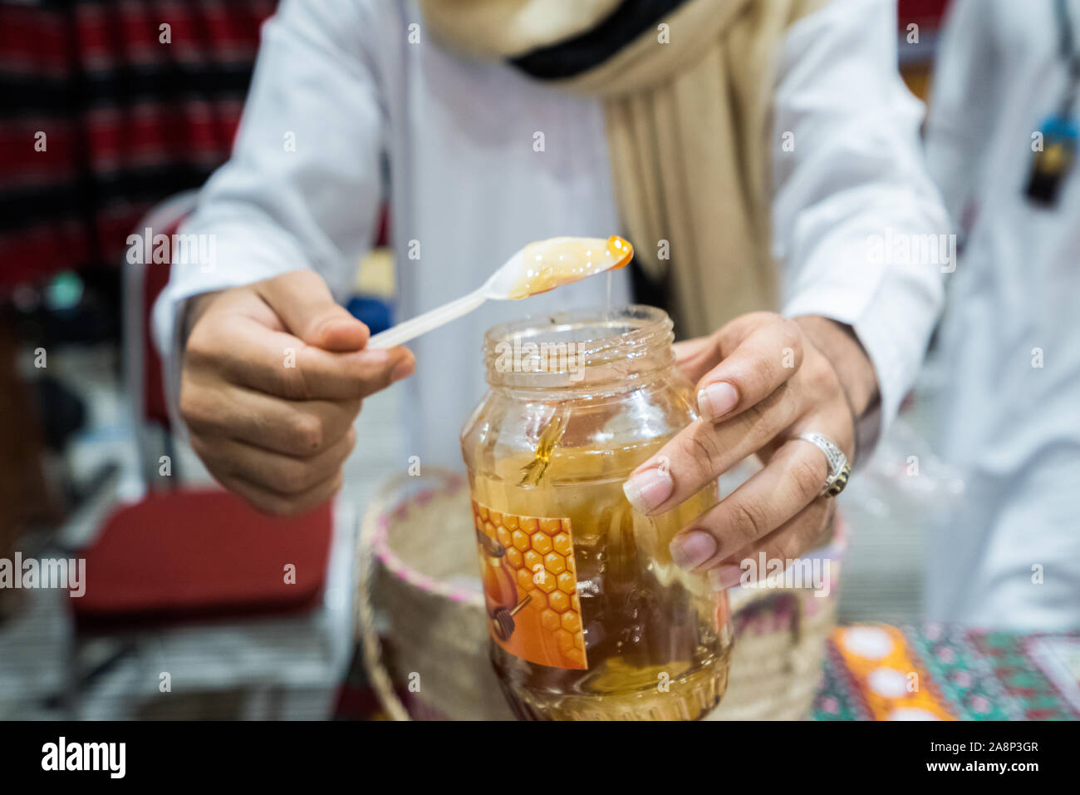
- To grasp the glass jar at (x=584, y=524), what opening width is needed?
- 0.096 metres
- how far away is the plastic spoon from the camera in this shot
- 0.458 metres
- Looking at this photo, what's the depth of the glass jar at (x=584, y=524)?
- 0.424 metres
- In the real world, how long is the glass jar at (x=584, y=524)?
- 0.162 metres
